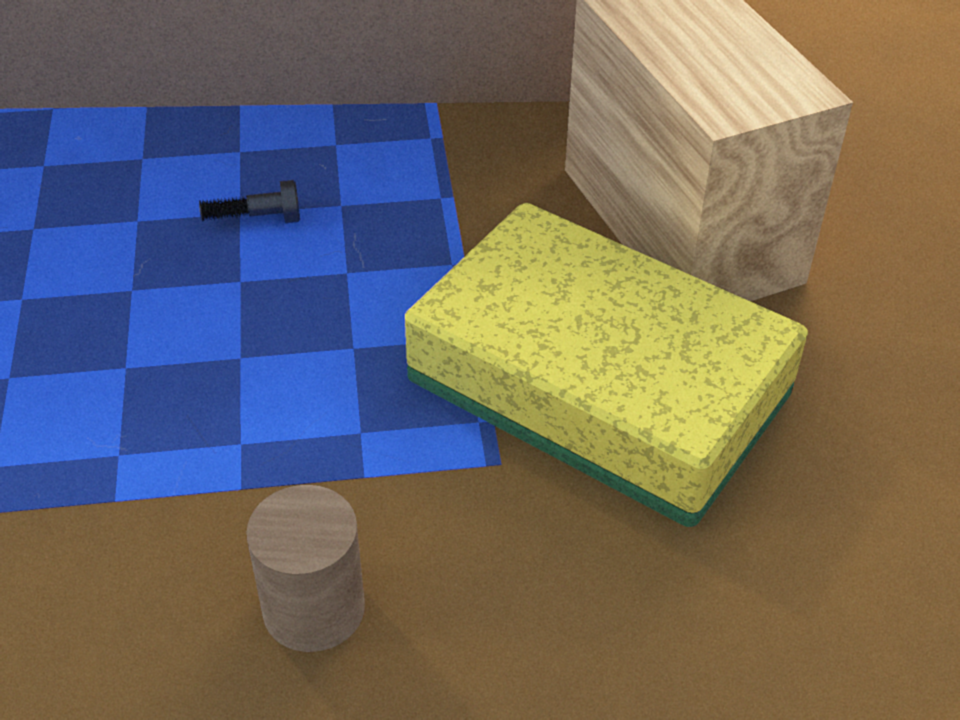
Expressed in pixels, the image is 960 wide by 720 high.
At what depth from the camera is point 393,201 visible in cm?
48.0

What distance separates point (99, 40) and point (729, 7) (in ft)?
0.773

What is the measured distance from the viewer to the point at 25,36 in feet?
1.622

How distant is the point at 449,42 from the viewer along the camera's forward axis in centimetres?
50.2

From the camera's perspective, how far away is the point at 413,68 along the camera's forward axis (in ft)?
1.674

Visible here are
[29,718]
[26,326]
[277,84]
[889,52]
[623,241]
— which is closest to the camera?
[29,718]

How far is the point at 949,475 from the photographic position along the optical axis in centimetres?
39.4

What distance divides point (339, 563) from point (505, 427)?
90 mm

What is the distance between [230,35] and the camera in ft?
1.631

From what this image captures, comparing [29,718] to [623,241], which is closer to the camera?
[29,718]

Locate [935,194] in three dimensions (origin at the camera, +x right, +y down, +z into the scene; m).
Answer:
(0.169, -0.061, 0.486)

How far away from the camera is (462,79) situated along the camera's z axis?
515mm

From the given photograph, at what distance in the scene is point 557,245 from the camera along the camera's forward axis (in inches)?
16.49

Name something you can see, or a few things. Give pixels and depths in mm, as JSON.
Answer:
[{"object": "sponge", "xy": [605, 359], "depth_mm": 384}, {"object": "block", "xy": [703, 139], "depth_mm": 389}]

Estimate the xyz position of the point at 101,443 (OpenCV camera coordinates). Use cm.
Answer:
(-11.5, 2.5, 39.9)

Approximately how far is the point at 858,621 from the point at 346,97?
0.935 ft

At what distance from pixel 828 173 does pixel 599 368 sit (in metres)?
0.104
